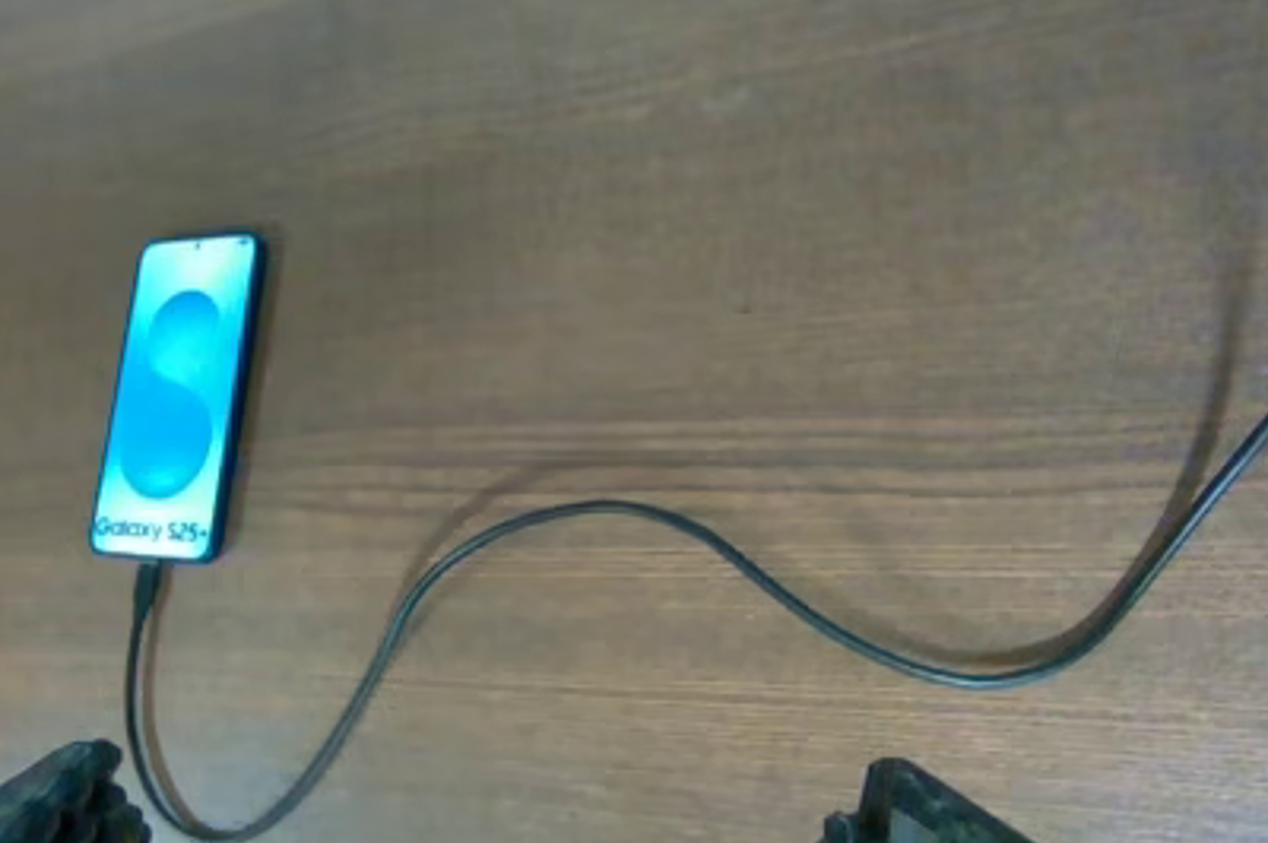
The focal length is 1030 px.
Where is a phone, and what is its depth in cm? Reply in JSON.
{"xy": [169, 448], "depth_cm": 48.6}
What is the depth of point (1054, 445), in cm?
34.8
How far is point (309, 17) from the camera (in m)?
0.53
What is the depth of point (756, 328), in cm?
39.8
